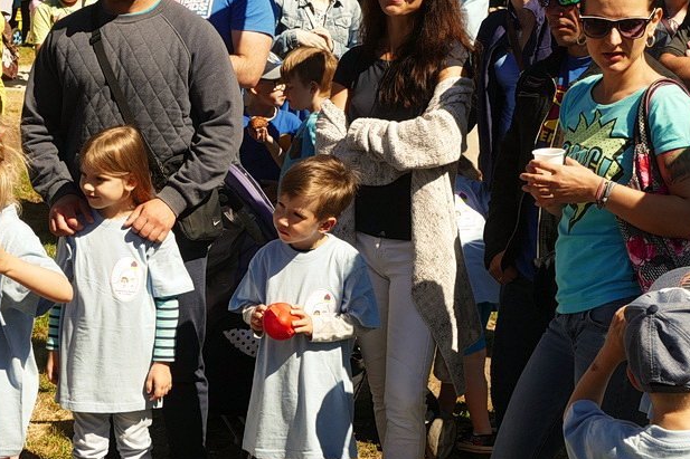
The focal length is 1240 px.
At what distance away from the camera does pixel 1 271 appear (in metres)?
3.54

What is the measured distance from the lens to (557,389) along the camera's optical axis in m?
3.76

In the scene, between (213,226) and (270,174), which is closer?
(213,226)

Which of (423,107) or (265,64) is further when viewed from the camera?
(265,64)

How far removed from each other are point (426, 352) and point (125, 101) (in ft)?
4.69

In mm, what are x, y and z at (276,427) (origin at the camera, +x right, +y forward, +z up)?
(-241, 4375, -698)

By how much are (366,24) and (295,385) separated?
144 cm

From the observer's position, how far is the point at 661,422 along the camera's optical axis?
2.77 m

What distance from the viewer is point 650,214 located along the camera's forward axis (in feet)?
11.0

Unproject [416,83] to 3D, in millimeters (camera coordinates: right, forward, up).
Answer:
(264, 4596, 543)

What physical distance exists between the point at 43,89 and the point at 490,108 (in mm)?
1679

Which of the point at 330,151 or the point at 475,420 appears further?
the point at 475,420

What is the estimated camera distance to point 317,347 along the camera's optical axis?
438cm

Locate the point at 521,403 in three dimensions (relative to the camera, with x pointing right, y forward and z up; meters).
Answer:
(0.54, 3.81, -0.53)

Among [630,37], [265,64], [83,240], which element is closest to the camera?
[630,37]

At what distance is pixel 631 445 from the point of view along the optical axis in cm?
280

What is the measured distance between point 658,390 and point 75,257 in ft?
7.60

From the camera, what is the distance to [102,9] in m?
4.57

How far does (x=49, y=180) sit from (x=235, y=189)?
0.86 metres

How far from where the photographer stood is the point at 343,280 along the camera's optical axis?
440cm

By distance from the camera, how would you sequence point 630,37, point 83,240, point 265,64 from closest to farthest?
1. point 630,37
2. point 83,240
3. point 265,64

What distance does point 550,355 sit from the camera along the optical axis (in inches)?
147

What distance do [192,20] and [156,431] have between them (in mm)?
2212
